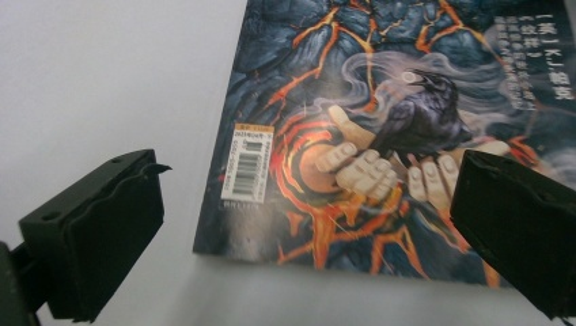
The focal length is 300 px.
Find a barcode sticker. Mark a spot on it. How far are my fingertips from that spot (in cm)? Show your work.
Where the fingertips would meet: at (313, 182), depth ≈ 11.4 cm
Barcode sticker: at (247, 163), depth ≈ 14.5 cm
Ahead = object depth - fingertip depth = 14.5 - 11.4 = 3.1 cm
Right of the fingertips ≈ -2.9 cm
Down from the fingertips ≈ -0.7 cm
Distance = sqrt(ahead^2 + right^2 + down^2) = sqrt(3.1^2 + (-2.9)^2 + (-0.7)^2) = 4.3 cm
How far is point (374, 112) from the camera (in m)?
0.15
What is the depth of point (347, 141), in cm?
14.4
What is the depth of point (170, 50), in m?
0.18
